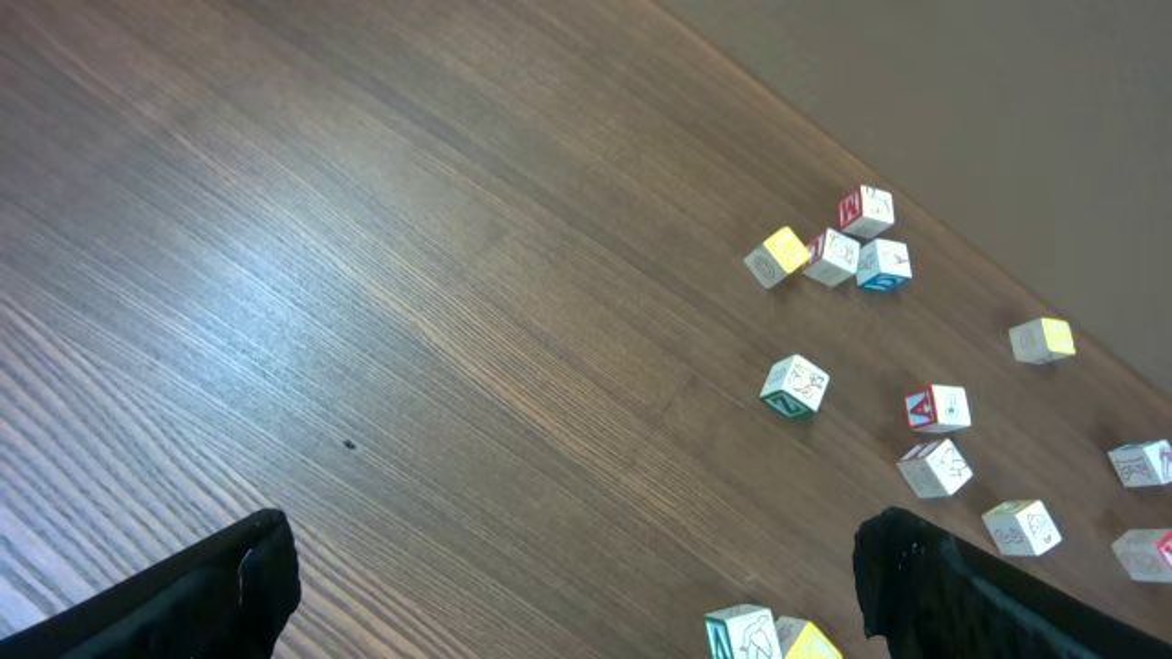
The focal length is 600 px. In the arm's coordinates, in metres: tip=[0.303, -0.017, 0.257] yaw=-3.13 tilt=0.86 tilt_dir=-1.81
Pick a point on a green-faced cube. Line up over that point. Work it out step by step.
Green-faced cube: at (799, 381)
Where the gripper would land: (452, 556)
Offset right in the picture ≈ 0.220 m
Offset up in the picture ≈ 0.112 m
Picture right, in the arm's axes = (cos(yaw), sin(yaw)) = (cos(-3.13), sin(-3.13)) = (-1.000, -0.012)
Picture up, in the arm's axes = (-sin(yaw), cos(yaw)) = (0.012, -1.000)
Move = offset right × picture right + offset up × picture up = 0.220 × (-1.000, -0.012) + 0.112 × (0.012, -1.000) = (-0.219, -0.115) m
New position = tip + move = (0.303, -0.017) + (-0.219, -0.115) = (0.084, -0.132) m
Distance to move = √((-0.219)² + (-0.115)²) = 0.247 m
Lined up before the move (within 0.02 m)? 0.247 ≥ 0.02, so no
